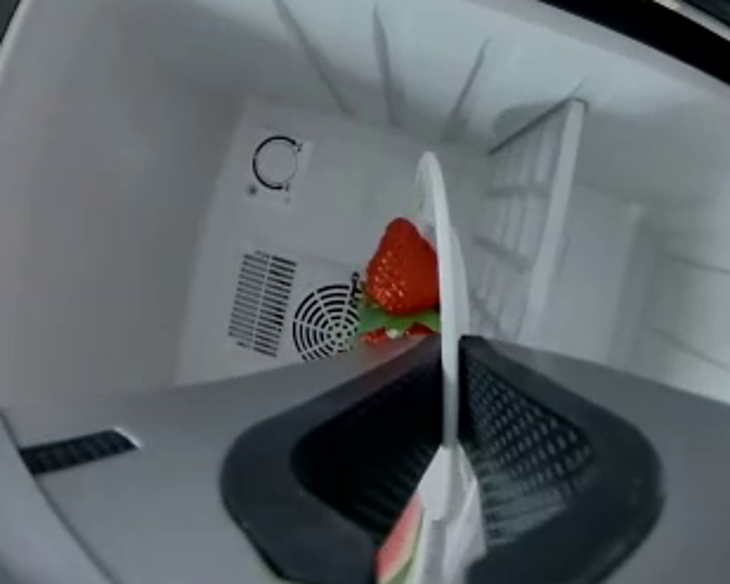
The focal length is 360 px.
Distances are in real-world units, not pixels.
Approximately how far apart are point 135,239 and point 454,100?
235 mm

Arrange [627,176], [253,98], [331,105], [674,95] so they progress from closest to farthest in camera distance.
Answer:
1. [674,95]
2. [627,176]
3. [331,105]
4. [253,98]

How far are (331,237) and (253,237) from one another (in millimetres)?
69

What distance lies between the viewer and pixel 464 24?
9.0 centimetres

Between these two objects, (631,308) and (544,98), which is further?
(631,308)

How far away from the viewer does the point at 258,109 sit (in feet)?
0.946

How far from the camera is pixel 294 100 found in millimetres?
256

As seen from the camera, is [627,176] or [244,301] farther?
[244,301]

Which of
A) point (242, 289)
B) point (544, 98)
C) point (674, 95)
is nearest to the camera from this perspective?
point (674, 95)

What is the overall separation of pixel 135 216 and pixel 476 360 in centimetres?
24.1

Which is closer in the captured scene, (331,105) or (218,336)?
(331,105)

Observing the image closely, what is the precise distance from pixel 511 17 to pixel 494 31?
1.0cm

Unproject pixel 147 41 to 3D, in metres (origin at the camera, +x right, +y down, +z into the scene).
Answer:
(-0.132, -0.125, 0.161)

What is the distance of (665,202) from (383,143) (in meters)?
0.249

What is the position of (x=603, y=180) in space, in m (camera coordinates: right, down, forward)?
(0.182, -0.076, 0.225)

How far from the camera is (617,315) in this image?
295 millimetres

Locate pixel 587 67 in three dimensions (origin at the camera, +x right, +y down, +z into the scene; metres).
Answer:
(0.074, -0.073, 0.088)

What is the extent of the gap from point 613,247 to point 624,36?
262 millimetres

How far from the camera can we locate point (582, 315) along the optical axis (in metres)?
0.305

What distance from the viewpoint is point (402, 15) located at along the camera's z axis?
9.6 cm

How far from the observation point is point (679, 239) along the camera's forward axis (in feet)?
0.727

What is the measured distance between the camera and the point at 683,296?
0.714 ft

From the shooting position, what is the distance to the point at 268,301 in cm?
33.1
